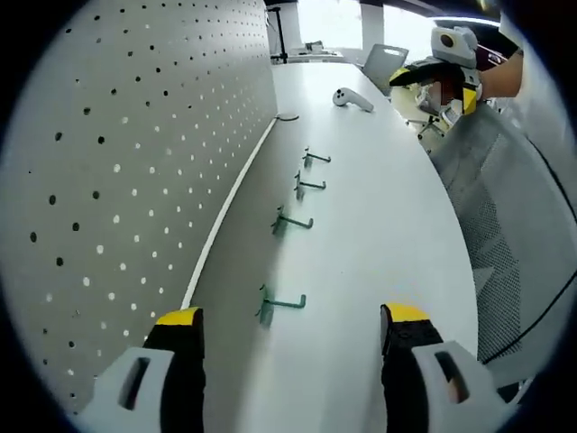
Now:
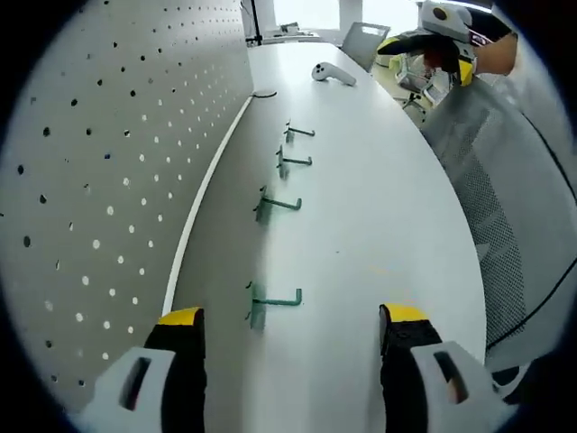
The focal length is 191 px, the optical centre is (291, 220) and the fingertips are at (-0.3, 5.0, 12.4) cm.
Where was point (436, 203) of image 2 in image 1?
[437, 225]
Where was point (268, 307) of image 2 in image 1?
[276, 307]
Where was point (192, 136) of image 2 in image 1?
[206, 151]
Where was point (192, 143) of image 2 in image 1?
[205, 158]
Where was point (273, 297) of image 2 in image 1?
[281, 299]
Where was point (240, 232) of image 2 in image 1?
[256, 244]
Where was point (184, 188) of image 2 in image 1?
[195, 202]
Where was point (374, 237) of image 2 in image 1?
[377, 255]
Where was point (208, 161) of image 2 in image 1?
[232, 180]
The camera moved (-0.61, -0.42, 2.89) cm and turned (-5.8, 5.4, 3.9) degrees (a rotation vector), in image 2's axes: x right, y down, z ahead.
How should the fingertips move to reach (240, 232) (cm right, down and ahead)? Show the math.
Match in image 1: (256, 244)
Lens distortion: small
Without the rotation = (256, 244) rotated by (5.8, -5.4, -3.9) degrees = (238, 228)
Disparity in y = 228 - 232 = -4 px, too small to triangulate
Estimated depth ≈ 19.0 cm
Right of the camera = (x - centre x) × depth / focal length = (240 - 291) × 19.0 / 191 = -5.1 cm
Down from the camera = (y - centre y) × depth / focal length = (232 - 220) × 19.0 / 191 = 1.2 cm
From the fingertips = (right, down, depth) - fingertips = (-5.1, 1.2, 19.0) - (-0.3, 5.0, 12.4) = (-4.8, -3.8, 6.6) cm
Between the fingers? no
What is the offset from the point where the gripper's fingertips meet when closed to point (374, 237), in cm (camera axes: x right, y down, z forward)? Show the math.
Match in image 1: (377, 255)
Lens distortion: small
Without the rotation = (377, 255) rotated by (5.8, -5.4, -3.9) degrees = (357, 229)
Disparity in x = 357 - 374 = -17 px
Pixels from centre = 357 - 291 = 66 px
Depth = (focal length × move right - pixels from centre × move ahead) / disparity = (191 × (-0.61) - 66 × 2.89) / (-17) = (-116.51 - 190.74) / (-17) = -307.25 / (-17) = 18.1 cm
Right of the camera ≈ 8.5 cm
Down from the camera ≈ 1.8 cm
From the fingertips = (right, down, depth) - fingertips = (8.5, 1.8, 18.1) - (-0.3, 5.0, 12.4) = (8.8, -3.2, 5.7) cm
Between the fingers? no
